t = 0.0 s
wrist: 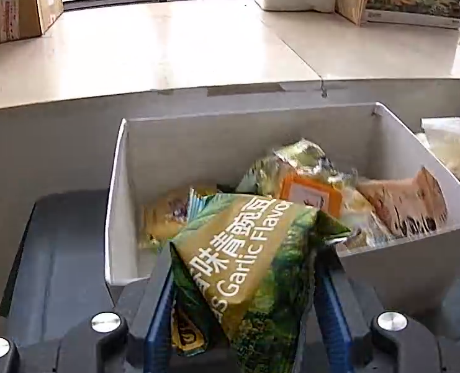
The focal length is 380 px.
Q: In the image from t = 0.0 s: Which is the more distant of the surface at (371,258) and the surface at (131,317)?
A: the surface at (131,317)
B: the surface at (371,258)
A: B: the surface at (371,258)
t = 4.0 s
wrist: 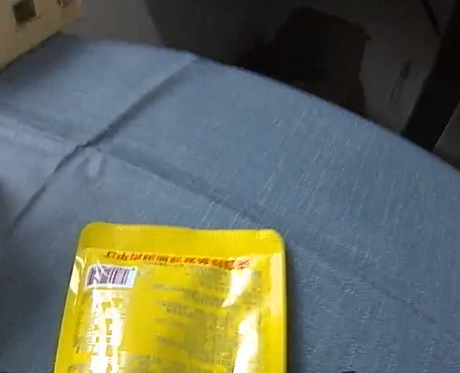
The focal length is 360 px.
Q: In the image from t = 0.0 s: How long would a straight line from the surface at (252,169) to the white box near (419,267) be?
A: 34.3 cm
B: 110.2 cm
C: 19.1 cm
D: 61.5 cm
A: C: 19.1 cm
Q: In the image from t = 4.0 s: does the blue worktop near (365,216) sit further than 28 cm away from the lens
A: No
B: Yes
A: A: No
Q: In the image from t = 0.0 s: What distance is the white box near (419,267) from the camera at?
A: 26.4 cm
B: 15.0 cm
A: A: 26.4 cm
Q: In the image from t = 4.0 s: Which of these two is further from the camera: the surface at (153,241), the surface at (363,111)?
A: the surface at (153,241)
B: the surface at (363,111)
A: B: the surface at (363,111)
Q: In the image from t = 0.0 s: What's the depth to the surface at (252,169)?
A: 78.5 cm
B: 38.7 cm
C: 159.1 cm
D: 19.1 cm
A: B: 38.7 cm
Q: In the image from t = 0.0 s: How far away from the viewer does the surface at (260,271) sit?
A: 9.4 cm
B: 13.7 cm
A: A: 9.4 cm
